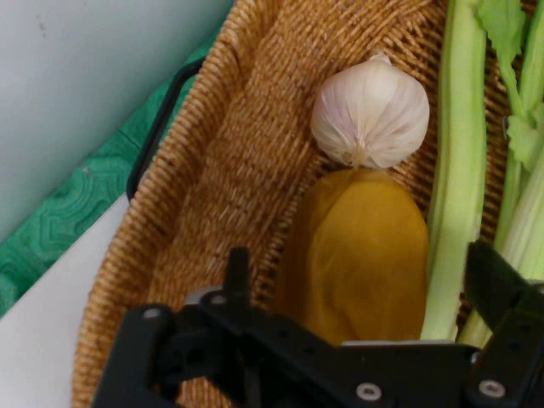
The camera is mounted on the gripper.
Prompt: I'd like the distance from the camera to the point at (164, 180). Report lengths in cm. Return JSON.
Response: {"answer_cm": 17.5}

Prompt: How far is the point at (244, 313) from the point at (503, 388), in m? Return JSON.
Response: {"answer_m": 0.059}

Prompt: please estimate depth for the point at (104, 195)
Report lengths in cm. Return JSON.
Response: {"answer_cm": 47.6}

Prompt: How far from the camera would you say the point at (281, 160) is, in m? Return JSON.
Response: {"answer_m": 0.234}

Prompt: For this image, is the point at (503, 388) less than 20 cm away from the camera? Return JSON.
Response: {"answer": true}

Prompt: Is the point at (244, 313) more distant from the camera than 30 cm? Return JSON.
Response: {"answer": false}

